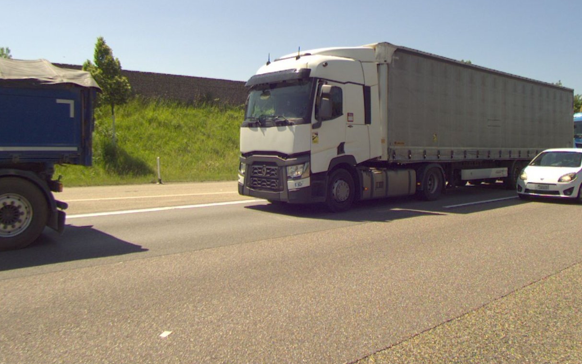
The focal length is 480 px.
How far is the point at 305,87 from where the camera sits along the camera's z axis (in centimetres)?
1052

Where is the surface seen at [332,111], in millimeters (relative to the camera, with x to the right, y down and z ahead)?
(880, -1442, 10123)

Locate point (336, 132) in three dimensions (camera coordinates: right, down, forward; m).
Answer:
(1.00, -1.07, 10.67)

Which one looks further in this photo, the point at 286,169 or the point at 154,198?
the point at 154,198

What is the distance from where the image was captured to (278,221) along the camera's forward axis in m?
9.44

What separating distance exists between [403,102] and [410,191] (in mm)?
2264

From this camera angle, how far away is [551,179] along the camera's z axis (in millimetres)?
13363

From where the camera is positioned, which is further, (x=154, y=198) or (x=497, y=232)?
(x=154, y=198)

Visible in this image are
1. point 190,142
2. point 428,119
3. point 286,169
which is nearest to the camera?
point 286,169

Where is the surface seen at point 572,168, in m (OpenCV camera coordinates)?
(7.67, -0.37, 13.37)

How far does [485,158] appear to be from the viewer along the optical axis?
15404 millimetres

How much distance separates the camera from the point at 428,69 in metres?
13.1

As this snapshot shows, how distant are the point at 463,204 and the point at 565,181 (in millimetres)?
3006

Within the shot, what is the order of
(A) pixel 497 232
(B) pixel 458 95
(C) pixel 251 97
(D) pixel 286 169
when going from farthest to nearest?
1. (B) pixel 458 95
2. (C) pixel 251 97
3. (D) pixel 286 169
4. (A) pixel 497 232

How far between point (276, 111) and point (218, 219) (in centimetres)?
291

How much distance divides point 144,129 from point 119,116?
157cm

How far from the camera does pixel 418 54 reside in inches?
496

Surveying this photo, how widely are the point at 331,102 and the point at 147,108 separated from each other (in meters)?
18.6

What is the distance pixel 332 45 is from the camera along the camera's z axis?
36.4 ft

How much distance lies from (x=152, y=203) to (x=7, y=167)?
5.44 metres

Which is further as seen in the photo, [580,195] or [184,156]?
[184,156]

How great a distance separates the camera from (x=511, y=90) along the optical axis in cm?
1653

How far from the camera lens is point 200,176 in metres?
21.1
